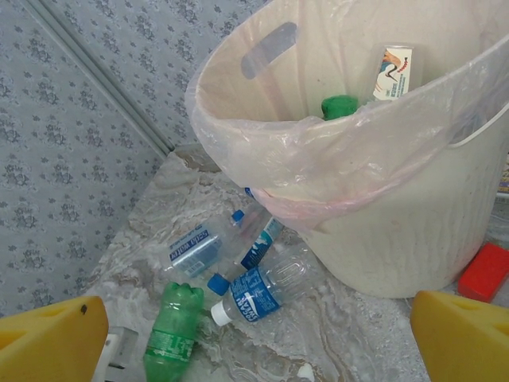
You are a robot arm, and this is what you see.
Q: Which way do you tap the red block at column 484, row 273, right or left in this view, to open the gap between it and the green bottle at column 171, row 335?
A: right
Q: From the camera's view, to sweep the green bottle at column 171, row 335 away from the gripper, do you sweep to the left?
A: yes
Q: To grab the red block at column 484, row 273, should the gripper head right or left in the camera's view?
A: right
